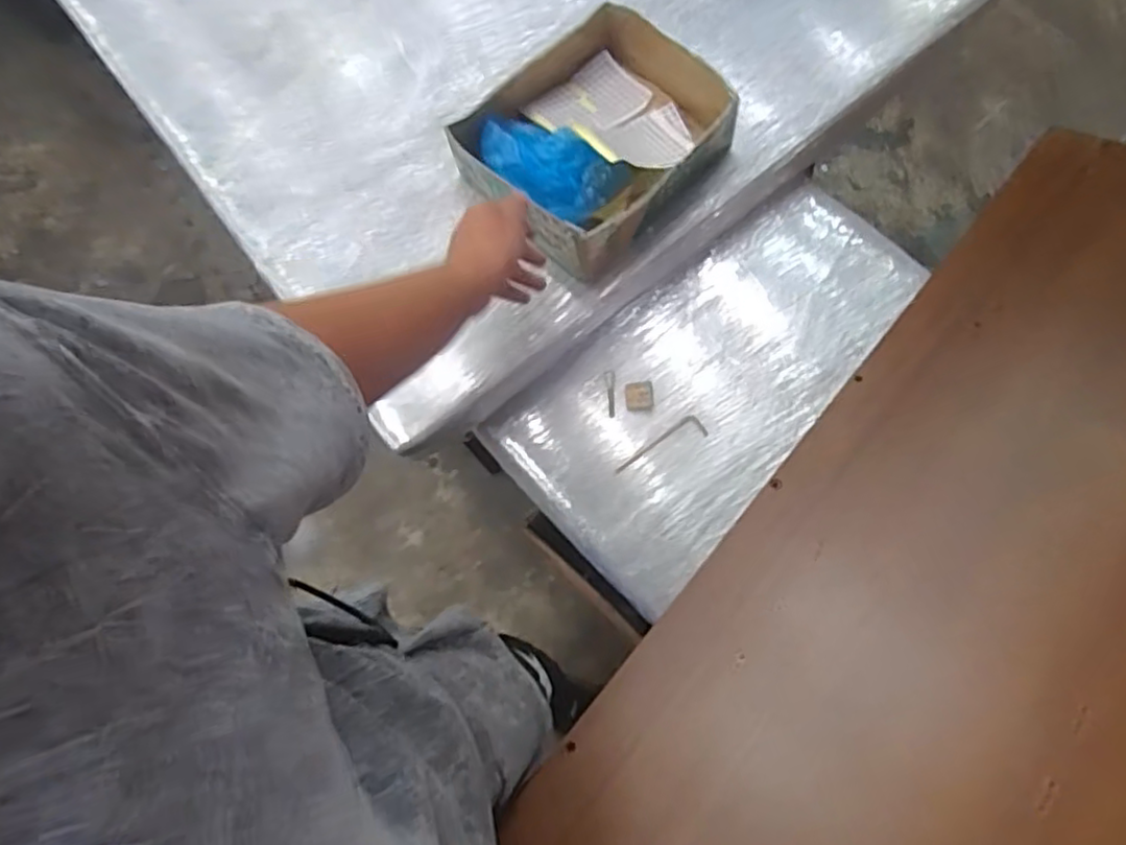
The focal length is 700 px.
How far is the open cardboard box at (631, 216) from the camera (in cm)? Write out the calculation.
Endpoints: (713, 68), (539, 246)
Real size: about 28.9 cm
Size in the image = sqrt((713 - 539)^2 + (246 - 68)^2) = 249 px
Distance = focal length * real size / size in the image = 700 * 28.9 / 249 = 81.2 cm
